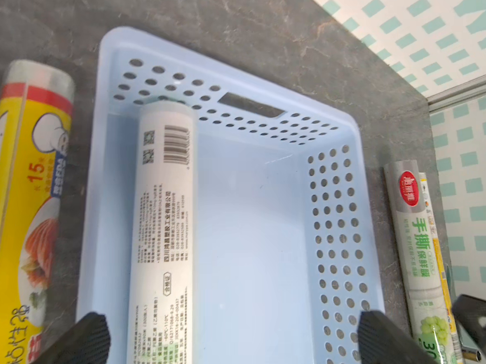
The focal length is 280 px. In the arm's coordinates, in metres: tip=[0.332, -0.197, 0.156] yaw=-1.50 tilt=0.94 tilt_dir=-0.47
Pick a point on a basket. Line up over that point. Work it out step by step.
Basket: at (287, 270)
Spot straight below the gripper: (136, 301)
Error right in the image ≈ 0.175 m
Error up in the image ≈ 0.015 m
Image right, in the arm's axes = (cos(yaw), sin(yaw)) = (cos(-1.50), sin(-1.50)) = (0.071, -0.997)
Image up, in the arm's axes = (-sin(yaw), cos(yaw)) = (0.997, 0.071)
Move = error right · image right + error up · image up = 0.175 · (0.071, -0.997) + 0.015 · (0.997, 0.071) = (0.027, -0.173) m
New position = tip + move = (0.332, -0.197) + (0.027, -0.173) = (0.359, -0.370) m
Length of the move = √(0.027² + (-0.173)²) = 0.175 m
Lined up before the move (within 0.02 m)? 0.175 ≥ 0.02, so no
